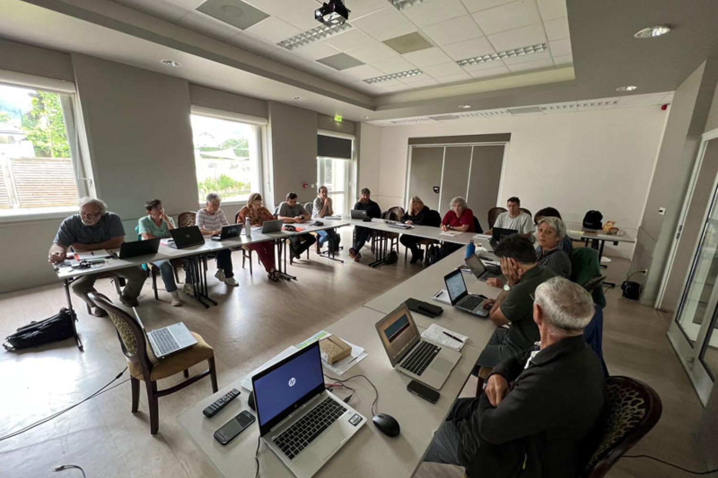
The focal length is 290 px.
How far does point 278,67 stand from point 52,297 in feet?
14.3

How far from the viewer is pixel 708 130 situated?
10.3 ft

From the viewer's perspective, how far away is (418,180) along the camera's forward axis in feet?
27.7

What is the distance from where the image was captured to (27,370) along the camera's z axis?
7.54 feet

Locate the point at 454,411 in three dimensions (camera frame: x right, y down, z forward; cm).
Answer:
(46, 84, 140)

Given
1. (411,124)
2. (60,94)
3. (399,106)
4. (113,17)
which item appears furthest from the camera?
(411,124)

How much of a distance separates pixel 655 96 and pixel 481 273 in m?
4.90

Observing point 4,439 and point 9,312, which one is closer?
point 4,439

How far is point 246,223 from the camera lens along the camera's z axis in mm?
3832

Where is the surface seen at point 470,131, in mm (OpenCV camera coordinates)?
(2844, -2747, 7340)

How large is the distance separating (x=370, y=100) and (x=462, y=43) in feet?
9.78

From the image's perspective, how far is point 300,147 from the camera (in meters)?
6.50

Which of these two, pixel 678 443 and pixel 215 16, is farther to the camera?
pixel 215 16

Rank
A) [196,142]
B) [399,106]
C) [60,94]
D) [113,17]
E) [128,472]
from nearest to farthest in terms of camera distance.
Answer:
[128,472], [113,17], [60,94], [196,142], [399,106]

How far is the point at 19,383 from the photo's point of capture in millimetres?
2164

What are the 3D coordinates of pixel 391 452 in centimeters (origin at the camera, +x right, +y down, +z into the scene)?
(12, 76, 102)

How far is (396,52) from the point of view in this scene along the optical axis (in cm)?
410

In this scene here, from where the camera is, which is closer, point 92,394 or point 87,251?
point 92,394

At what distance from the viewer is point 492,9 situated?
303 cm

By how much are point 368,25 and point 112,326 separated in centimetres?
435

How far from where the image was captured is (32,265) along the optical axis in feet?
12.3

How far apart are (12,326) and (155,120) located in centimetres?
310

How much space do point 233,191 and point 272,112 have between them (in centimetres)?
180
